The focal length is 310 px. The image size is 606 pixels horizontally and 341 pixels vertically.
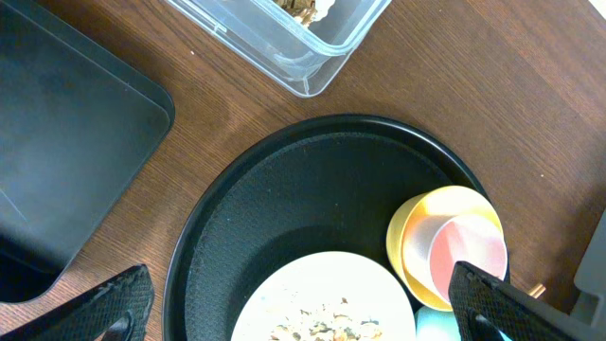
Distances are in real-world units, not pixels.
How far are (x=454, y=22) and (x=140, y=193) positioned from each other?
39.4 centimetres

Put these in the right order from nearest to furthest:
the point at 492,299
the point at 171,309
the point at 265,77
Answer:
1. the point at 492,299
2. the point at 171,309
3. the point at 265,77

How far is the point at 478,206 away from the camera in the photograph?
0.974 ft

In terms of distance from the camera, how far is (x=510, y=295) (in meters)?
0.07

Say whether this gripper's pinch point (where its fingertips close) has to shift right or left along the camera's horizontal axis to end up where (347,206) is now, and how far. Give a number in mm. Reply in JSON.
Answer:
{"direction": "right", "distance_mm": 46}

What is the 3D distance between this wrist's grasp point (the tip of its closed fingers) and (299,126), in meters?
0.21

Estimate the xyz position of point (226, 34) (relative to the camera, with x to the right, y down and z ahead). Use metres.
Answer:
(-0.073, -0.130, 0.291)

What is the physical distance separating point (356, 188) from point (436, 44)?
19.9cm

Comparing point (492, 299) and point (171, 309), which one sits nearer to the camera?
point (492, 299)

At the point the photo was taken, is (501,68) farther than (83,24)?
Yes

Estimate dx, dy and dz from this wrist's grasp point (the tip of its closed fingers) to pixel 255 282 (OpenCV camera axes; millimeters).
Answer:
(-45, 73, 197)

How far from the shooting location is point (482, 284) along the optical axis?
0.259 ft

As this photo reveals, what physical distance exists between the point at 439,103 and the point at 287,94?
0.596 ft

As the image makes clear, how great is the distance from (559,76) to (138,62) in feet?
1.68

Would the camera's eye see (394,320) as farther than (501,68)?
No

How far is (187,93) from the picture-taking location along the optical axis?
284 mm

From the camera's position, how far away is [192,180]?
0.28 meters

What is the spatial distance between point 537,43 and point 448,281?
0.36 m

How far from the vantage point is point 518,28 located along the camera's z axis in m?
0.39

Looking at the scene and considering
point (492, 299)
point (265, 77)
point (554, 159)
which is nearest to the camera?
point (492, 299)

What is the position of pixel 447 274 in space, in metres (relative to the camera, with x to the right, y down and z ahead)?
(0.115, 0.082, 0.244)

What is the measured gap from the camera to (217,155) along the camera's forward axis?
0.29 m

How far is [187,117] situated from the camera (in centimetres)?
28.3

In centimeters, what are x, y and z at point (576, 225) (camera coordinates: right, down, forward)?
(36.5, 7.3, 40.8)

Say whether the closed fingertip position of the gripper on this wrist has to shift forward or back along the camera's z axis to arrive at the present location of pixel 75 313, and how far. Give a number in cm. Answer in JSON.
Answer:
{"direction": "back", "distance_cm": 3.1}

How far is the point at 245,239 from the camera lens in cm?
29.1

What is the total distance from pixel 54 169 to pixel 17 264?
8.0cm
